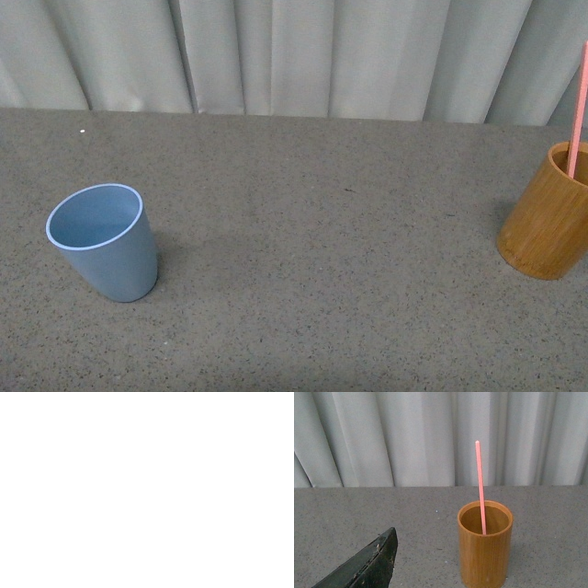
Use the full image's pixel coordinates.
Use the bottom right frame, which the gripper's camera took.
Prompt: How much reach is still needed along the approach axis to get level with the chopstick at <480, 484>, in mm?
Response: 248mm

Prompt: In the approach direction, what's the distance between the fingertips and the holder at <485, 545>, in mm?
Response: 163mm

